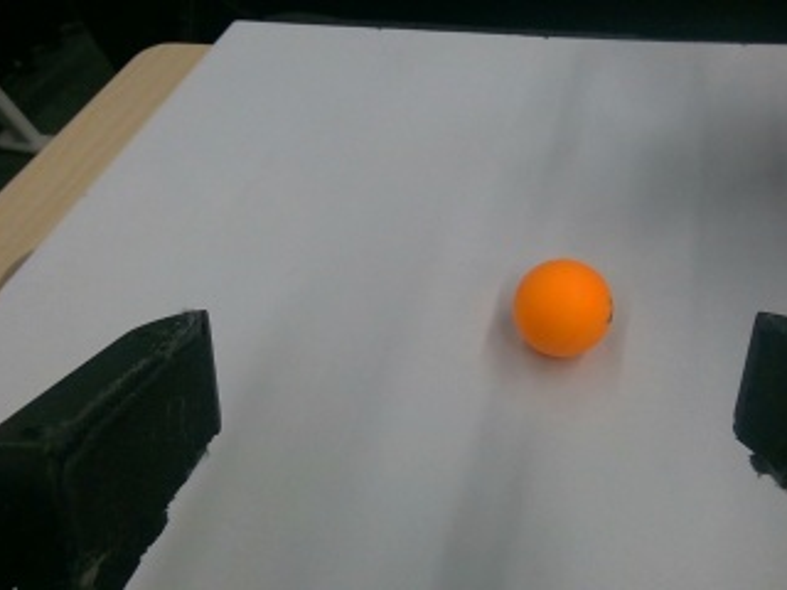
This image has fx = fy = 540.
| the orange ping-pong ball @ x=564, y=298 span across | 4 cm |
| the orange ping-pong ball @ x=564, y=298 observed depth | 20 cm |
